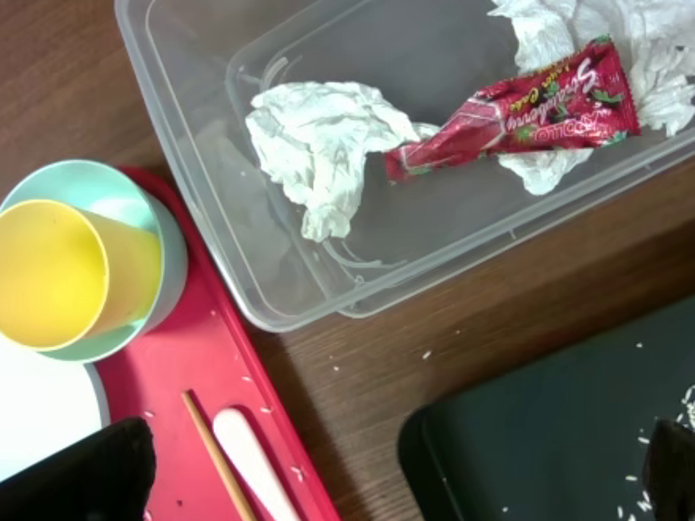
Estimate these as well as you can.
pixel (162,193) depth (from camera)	35.2cm
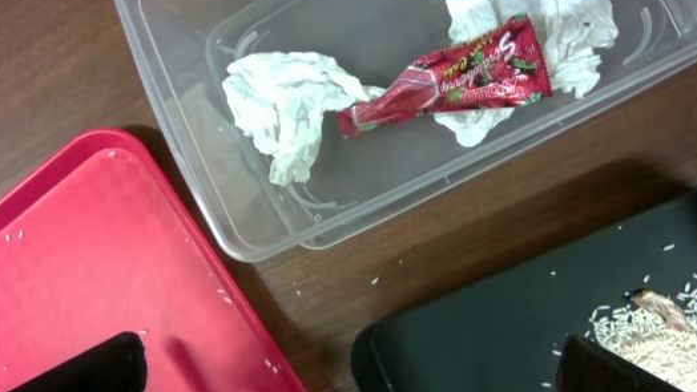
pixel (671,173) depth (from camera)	28.2cm
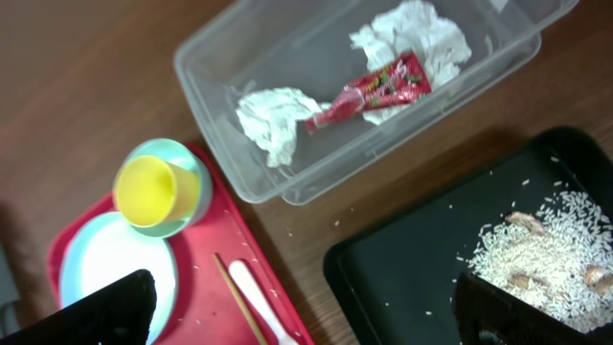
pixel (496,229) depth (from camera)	30.9cm
